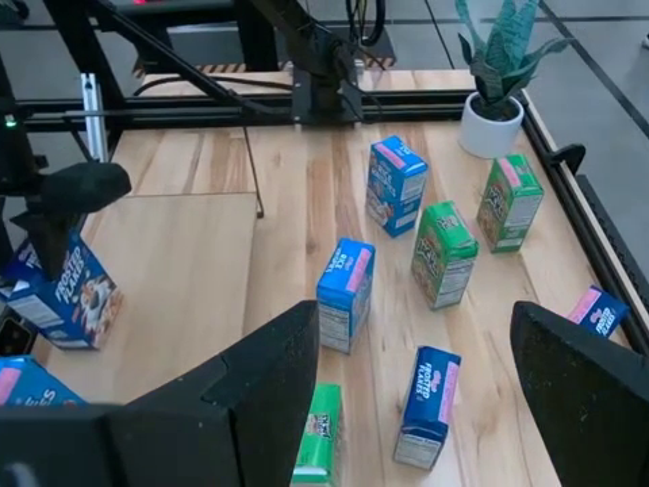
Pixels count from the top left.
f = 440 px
Q: Would turning the camera right swing it away from or toward the green cereal box located at (445, 248)?
A: Toward
Q: If this photo were flipped top-to-bottom, on which side would the green cereal box located at (445, 248) appear, left or right?
A: Right
